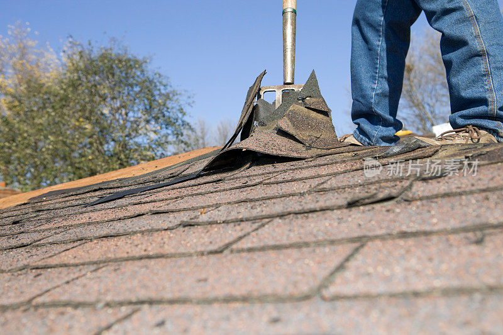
Question: How far does the work boot at (x=461, y=137) lie from the point of view of this shot?
Answer: 1.79 m

